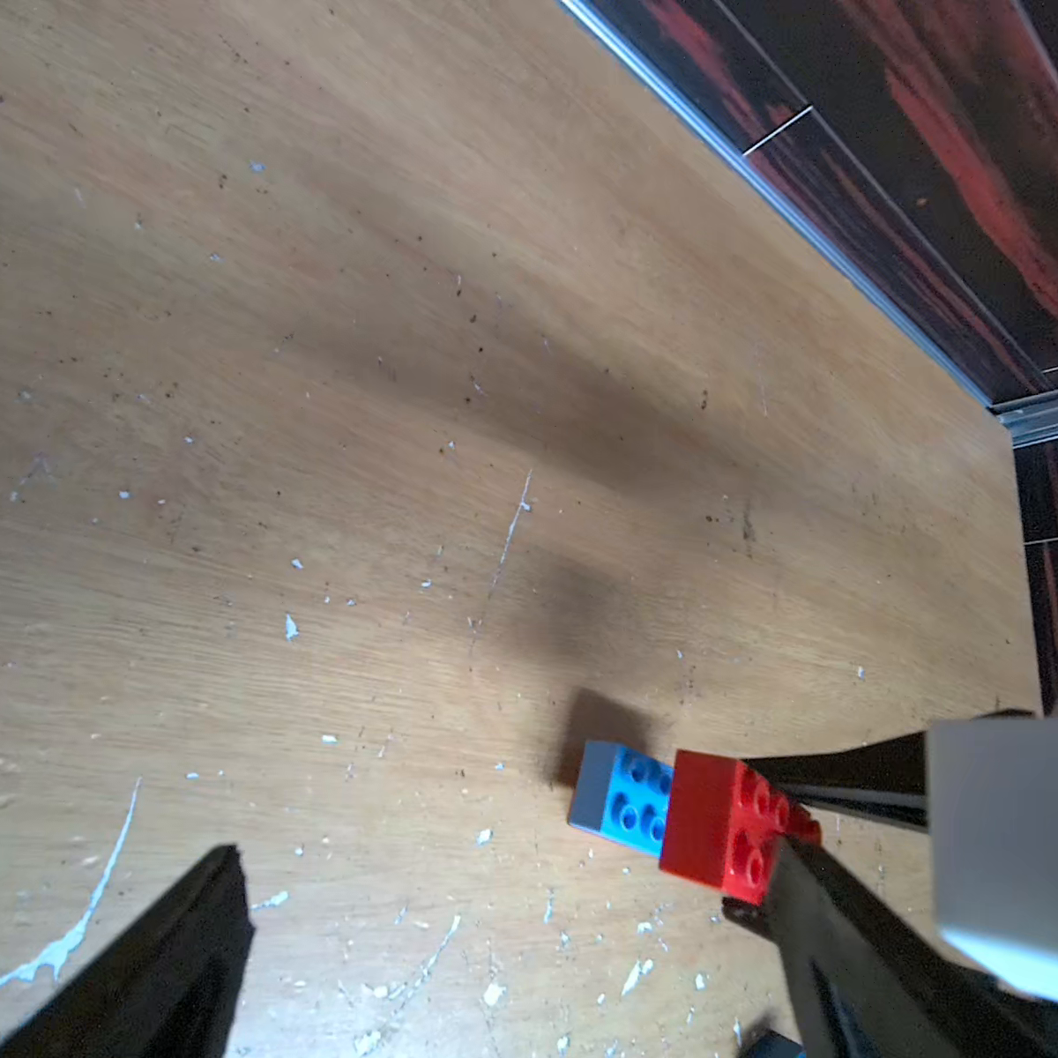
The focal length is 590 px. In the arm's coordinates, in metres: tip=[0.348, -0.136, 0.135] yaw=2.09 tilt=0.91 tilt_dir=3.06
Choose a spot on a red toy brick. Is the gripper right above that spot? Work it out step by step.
Red toy brick: pixel (725, 824)
Where the gripper would land: (274, 778)
Gap right in the image: about 0.091 m
Gap up in the image: about -0.007 m
Image right, in the arm's axes = (cos(yaw), sin(yaw)) = (cos(2.09), sin(2.09)) = (-0.496, 0.868)
Image up, in the arm's axes = (-sin(yaw), cos(yaw)) = (-0.868, -0.496)
Move = gap right * image right + gap up * image up = 0.091 * (-0.496, 0.868) + (-0.007) * (-0.868, -0.496) = (-0.039, 0.082) m
Goal = tip + move = (0.348, -0.136) + (-0.039, 0.082) = (0.309, -0.054) m
Length of the move = sqrt((-0.039)^2 + 0.082^2) = 0.091 m
Lined up (within 0.02 m)? 0.091 >= 0.02, so no
